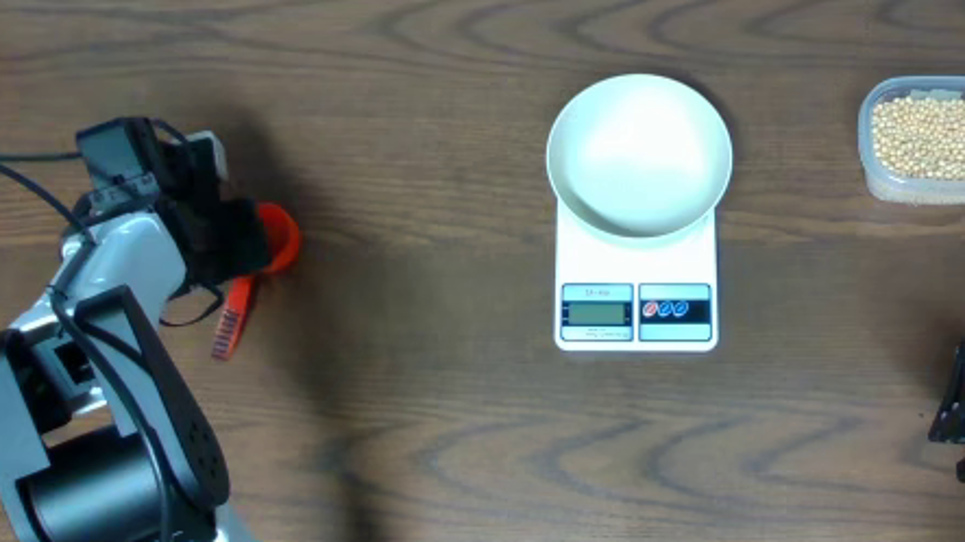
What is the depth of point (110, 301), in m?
0.51
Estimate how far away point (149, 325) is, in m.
0.53
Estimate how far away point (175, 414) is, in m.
0.51
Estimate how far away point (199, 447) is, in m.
0.53
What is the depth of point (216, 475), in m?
0.54
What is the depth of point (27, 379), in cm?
52.7
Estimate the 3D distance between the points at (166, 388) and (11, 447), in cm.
7.7
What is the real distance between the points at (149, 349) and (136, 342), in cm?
1.0
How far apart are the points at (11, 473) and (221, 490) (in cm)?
10.0
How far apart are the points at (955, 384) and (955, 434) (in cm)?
5.2
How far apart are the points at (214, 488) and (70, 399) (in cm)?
9.4
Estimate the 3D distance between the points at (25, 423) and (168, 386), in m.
0.07
